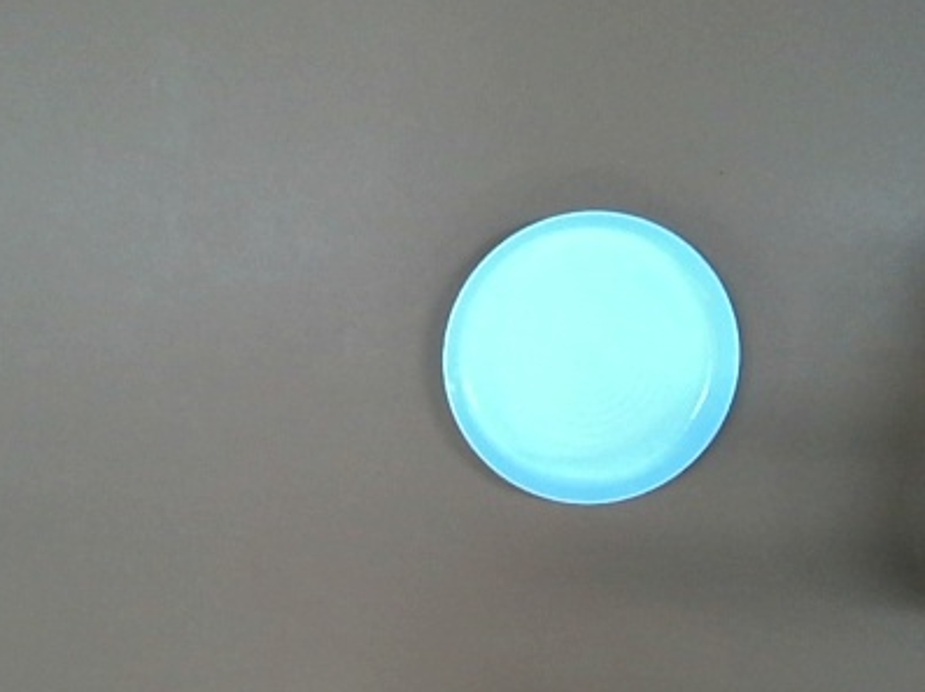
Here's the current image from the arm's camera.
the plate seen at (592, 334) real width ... 18.7 cm
